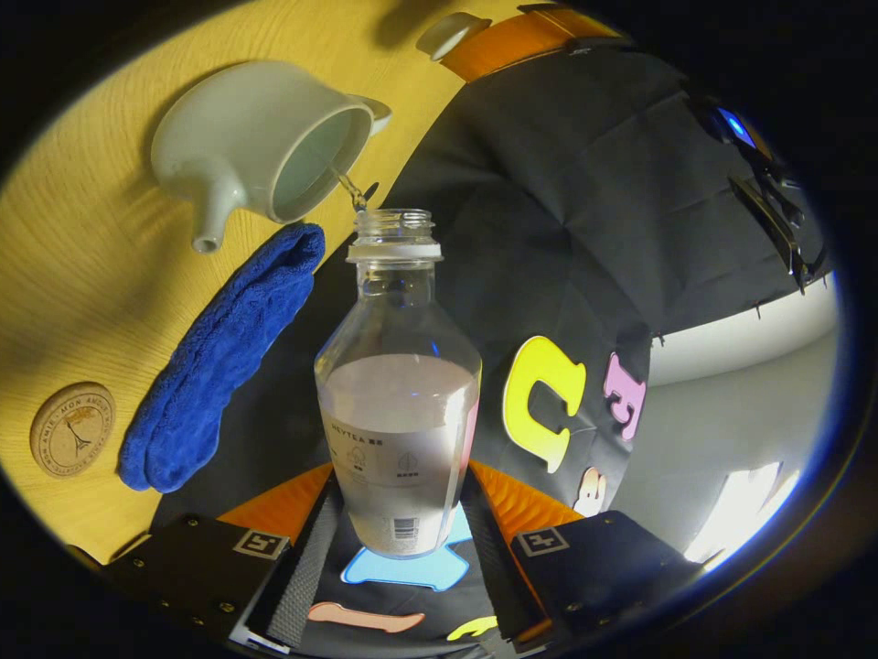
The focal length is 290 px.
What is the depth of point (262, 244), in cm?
27.2
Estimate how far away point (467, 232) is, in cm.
71.9
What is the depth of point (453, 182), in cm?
73.1
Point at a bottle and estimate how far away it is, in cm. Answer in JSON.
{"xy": [399, 362], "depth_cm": 8.4}
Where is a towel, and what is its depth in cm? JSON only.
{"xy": [171, 437], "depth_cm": 21.1}
